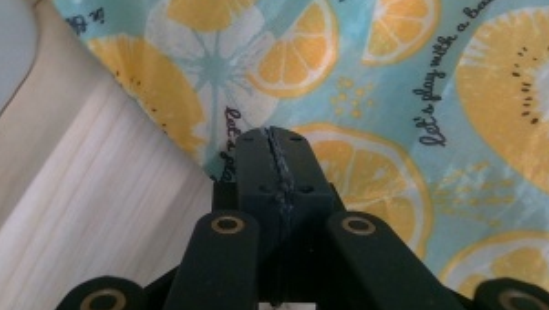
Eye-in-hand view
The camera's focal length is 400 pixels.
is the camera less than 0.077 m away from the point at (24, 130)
Nope.
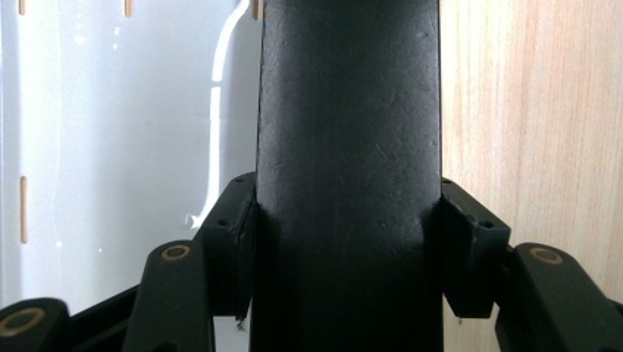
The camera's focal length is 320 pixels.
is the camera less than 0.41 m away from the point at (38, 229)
Yep.
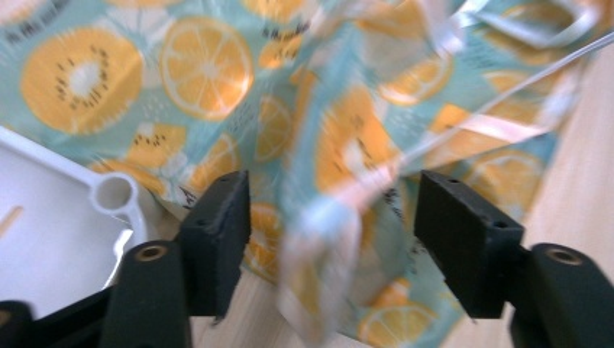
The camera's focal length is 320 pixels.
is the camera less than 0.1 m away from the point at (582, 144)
Nope.
